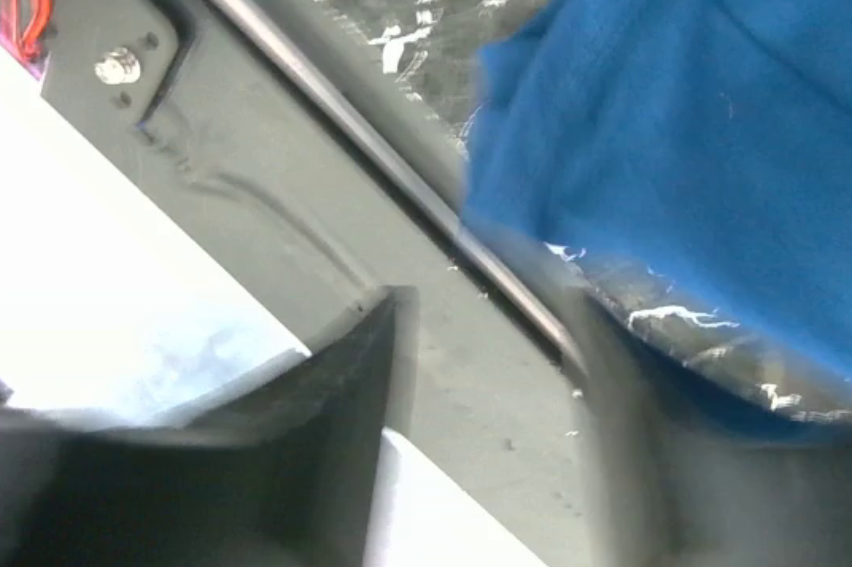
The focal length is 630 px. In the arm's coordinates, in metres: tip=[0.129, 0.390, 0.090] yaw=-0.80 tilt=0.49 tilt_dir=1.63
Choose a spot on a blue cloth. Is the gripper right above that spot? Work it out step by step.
Blue cloth: pixel (774, 67)
Going straight down, the gripper lands at: (551, 198)
Error right in the image ≈ 0.054 m
Error up in the image ≈ 0.046 m
Image right, in the arm's axes = (cos(yaw), sin(yaw)) = (cos(-0.80), sin(-0.80)) = (0.697, -0.717)
Image up, in the arm's axes = (-sin(yaw), cos(yaw)) = (0.717, 0.697)
Move = error right × image right + error up × image up = 0.054 × (0.697, -0.717) + 0.046 × (0.717, 0.697) = (0.071, -0.007) m
New position = tip + move = (0.129, 0.390) + (0.071, -0.007) = (0.200, 0.383) m
Distance to move = √(0.071² + (-0.007)²) = 0.071 m
Lined up (within 0.02 m)? 0.071 ≥ 0.02, so no
